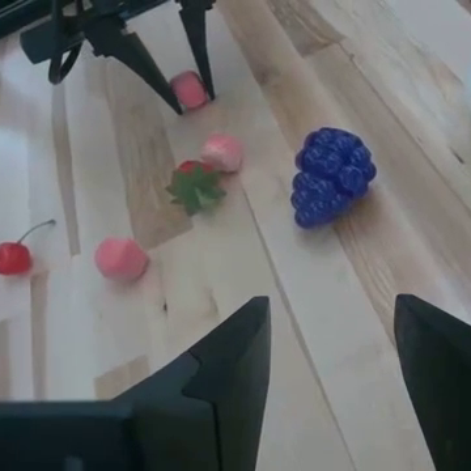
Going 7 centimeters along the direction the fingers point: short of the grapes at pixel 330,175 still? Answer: yep
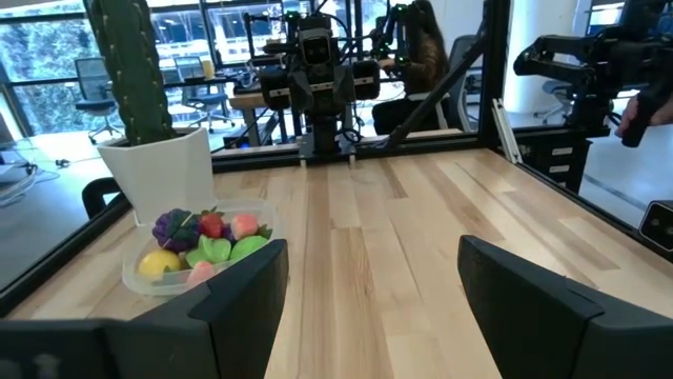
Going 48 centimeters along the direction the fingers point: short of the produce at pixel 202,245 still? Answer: nope
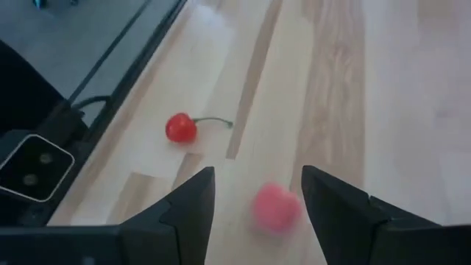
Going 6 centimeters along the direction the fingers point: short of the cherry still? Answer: yep
